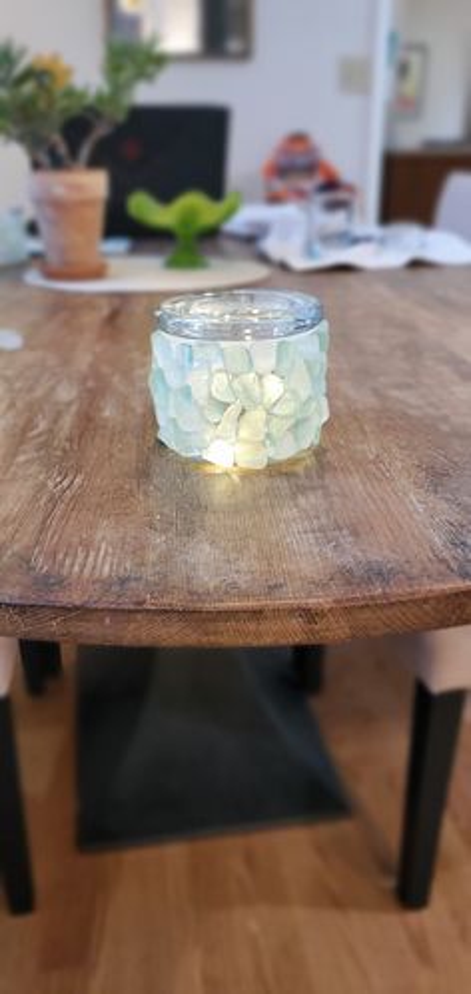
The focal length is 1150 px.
Range to the terracotta plant pot? That's 138.4 cm.
Range to the dark chair back? That's 193.4 cm.
Range to pixel 230,593? That's 76.3 cm.
Range to pixel 404,607? That's 76.9 cm.
Range to pixel 176,847? That's 129.7 cm.
